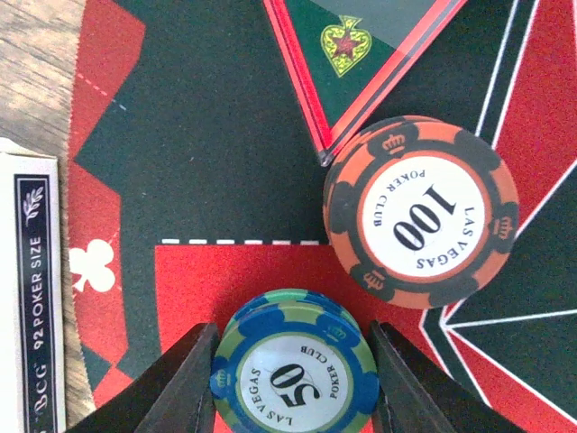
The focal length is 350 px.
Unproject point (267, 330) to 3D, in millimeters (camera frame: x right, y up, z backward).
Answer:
(-4, -26, -80)

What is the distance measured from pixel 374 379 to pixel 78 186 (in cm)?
9.2

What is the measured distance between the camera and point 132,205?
9.6 cm

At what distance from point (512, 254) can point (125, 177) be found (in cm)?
10.7

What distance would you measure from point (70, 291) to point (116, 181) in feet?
0.12

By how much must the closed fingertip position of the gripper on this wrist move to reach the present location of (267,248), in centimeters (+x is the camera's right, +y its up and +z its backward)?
(-0.7, 2.6, -0.1)

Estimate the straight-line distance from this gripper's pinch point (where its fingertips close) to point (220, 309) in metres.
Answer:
0.02

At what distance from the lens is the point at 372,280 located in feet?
0.25

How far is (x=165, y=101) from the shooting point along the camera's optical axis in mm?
93

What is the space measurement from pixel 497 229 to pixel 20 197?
11.0cm

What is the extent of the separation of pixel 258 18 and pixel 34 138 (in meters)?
0.07

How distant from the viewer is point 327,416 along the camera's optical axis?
84 mm

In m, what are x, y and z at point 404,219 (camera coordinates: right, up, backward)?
(0.025, -0.001, -0.074)

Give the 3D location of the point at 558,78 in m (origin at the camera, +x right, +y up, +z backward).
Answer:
(0.070, 0.036, -0.090)

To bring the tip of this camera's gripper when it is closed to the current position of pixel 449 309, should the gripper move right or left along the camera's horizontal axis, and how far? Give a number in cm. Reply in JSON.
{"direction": "right", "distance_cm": 4.3}

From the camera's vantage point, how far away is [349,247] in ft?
0.25

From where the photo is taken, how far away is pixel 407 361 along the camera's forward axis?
2.70 inches

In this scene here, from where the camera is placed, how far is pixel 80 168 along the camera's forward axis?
0.315 feet

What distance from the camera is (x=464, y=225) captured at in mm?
74

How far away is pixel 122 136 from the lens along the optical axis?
95 millimetres

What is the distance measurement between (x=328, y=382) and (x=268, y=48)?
84 millimetres
